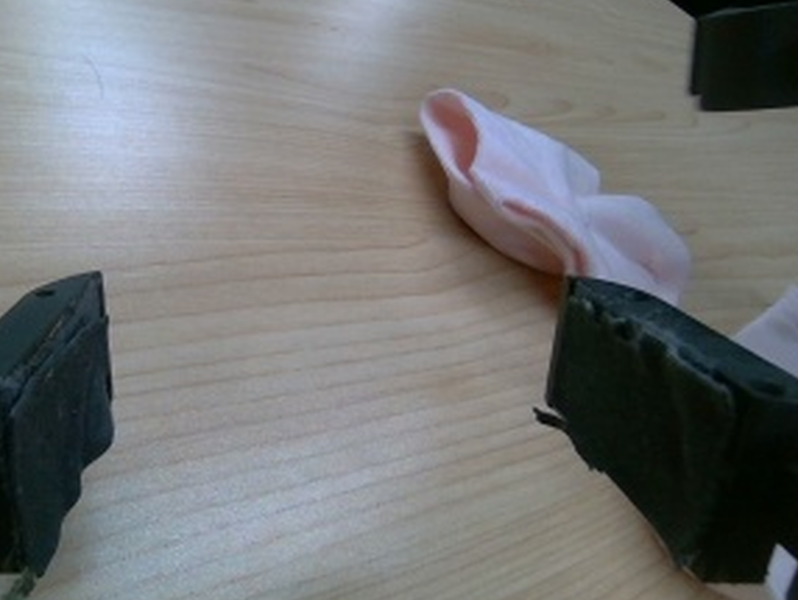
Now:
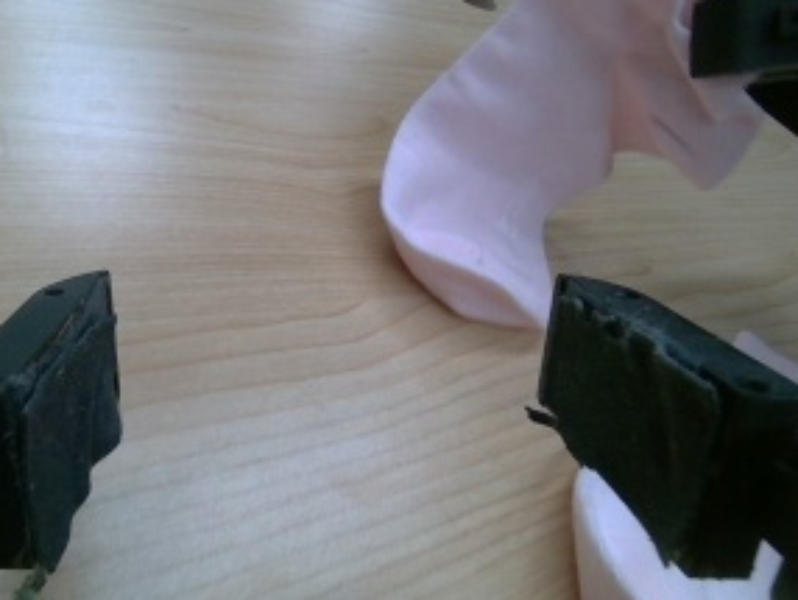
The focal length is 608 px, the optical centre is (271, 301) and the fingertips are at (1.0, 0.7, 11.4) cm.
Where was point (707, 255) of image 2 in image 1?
[751, 222]
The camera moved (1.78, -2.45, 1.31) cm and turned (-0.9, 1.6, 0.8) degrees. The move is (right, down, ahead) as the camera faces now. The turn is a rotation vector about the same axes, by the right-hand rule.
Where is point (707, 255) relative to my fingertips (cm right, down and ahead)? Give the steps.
In image 1: (751, 222)
Lens distortion: small
With the camera's turn undone = (751, 222) rotated by (0.9, -1.6, -0.8) degrees = (724, 208)
Parallax in y = 208 - 255 = -47 px
Pixels from centre = 208 - 301 = -93 px
Depth = (focal length * move down - pixels from centre * move ahead) / parallax = (608 * (-2.45) - (-93) * 1.31) / (-47) = (-1489.6 - (-121.83)) / (-47) = -1367.77 / (-47) = 29.1 cm
Right of the camera ≈ 21.1 cm
Down from the camera ≈ -2.3 cm
Offset = (right, down, depth) - fingertips = (21.1, -2.3, 29.1) - (1.0, 0.7, 11.4) = (20.1, -3.0, 17.7) cm
Between the fingers? no
